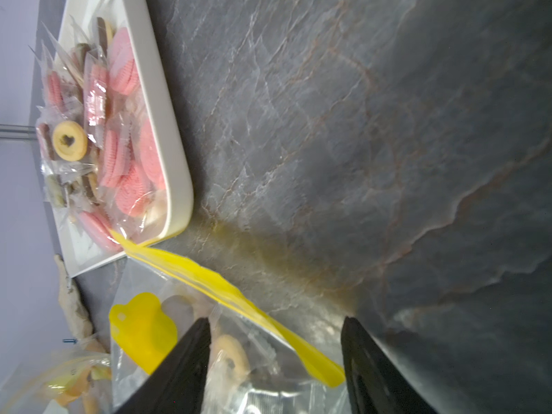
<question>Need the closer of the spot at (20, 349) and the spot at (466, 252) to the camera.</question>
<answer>the spot at (466, 252)</answer>
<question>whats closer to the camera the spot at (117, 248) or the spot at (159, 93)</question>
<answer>the spot at (159, 93)</answer>
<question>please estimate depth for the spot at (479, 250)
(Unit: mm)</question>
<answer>75mm</answer>
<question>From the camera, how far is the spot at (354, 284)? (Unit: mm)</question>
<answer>103mm</answer>
